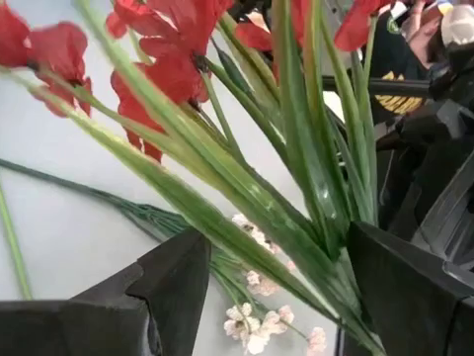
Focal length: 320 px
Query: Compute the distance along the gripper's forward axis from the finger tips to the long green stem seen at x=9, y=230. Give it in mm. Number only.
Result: 109
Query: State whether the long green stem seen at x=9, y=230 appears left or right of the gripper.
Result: left
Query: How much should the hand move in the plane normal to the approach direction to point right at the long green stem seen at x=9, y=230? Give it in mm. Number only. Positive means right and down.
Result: (-188, 58)
